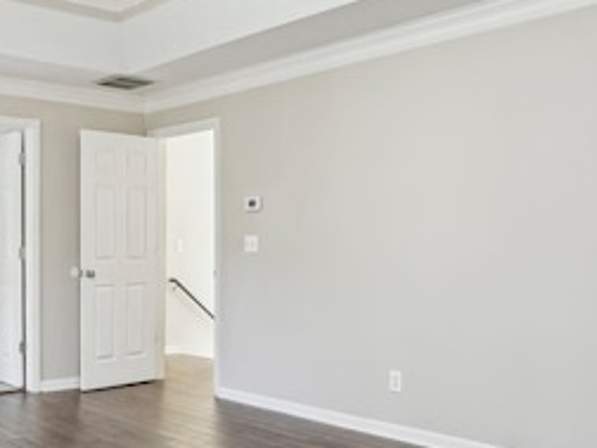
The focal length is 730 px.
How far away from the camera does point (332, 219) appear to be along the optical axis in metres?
5.14

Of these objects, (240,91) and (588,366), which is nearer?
(588,366)

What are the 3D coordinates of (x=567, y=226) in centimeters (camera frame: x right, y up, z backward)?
(131, -1, -421)

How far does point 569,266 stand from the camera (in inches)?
165

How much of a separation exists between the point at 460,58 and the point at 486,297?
53.9 inches

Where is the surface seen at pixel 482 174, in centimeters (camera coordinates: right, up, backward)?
(97, 28, -451)

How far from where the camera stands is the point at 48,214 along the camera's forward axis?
5.69 metres

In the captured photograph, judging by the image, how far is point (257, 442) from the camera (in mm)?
4546

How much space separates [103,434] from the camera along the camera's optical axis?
14.7 feet

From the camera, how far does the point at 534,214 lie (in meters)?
4.32

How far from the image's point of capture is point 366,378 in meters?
4.95

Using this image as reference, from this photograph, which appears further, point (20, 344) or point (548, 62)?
point (20, 344)

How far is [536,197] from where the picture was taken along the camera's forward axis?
4312 millimetres

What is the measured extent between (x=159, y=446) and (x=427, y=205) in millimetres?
2152

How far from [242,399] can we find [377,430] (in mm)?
1165

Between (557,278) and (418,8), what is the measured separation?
1.61m

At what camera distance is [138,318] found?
6.16 metres

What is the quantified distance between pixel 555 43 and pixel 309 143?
5.39 feet

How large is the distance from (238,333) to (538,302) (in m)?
2.23

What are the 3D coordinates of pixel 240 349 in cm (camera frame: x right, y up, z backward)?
(-46, -96, -566)

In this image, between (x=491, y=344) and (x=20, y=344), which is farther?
(x=20, y=344)
